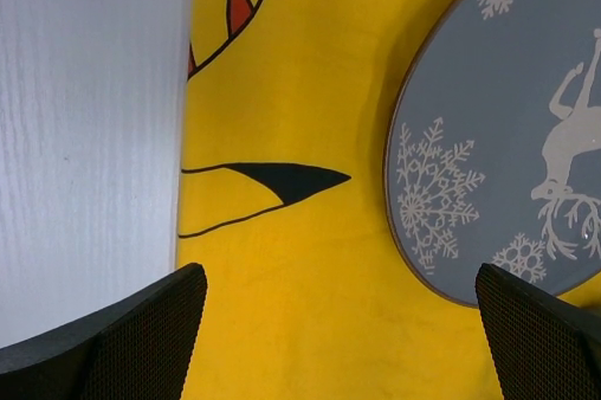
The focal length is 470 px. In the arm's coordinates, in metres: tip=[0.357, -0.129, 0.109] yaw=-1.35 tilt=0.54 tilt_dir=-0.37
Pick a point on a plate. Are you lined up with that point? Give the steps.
Plate: pixel (555, 107)
Going straight down, the gripper lands at: (282, 182)
Error right in the picture ≈ 0.152 m
Error up in the picture ≈ 0.028 m
Picture right, in the arm's axes = (cos(yaw), sin(yaw)) = (cos(-1.35), sin(-1.35)) = (0.219, -0.976)
Picture up, in the arm's axes = (-sin(yaw), cos(yaw)) = (0.976, 0.219)
Move = error right × picture right + error up × picture up = 0.152 × (0.219, -0.976) + 0.028 × (0.976, 0.219) = (0.061, -0.142) m
Goal = tip + move = (0.357, -0.129) + (0.061, -0.142) = (0.418, -0.271) m
Distance to move = √(0.061² + (-0.142)²) = 0.155 m
Lined up (within 0.02 m)? 0.155 ≥ 0.02, so no
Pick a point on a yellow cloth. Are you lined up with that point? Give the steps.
Yellow cloth: pixel (329, 357)
Going straight down, the gripper lands at: (282, 182)
Error right in the picture ≈ 0.024 m
Error up in the picture ≈ -0.121 m
Picture right, in the arm's axes = (cos(yaw), sin(yaw)) = (cos(-1.35), sin(-1.35)) = (0.219, -0.976)
Picture up, in the arm's axes = (-sin(yaw), cos(yaw)) = (0.976, 0.219)
Move = error right × picture right + error up × picture up = 0.024 × (0.219, -0.976) + (-0.121) × (0.976, 0.219) = (-0.113, -0.050) m
Goal = tip + move = (0.357, -0.129) + (-0.113, -0.050) = (0.244, -0.179) m
Distance to move = √((-0.113)² + (-0.050)²) = 0.124 m
Lined up (within 0.02 m)? 0.124 ≥ 0.02, so no
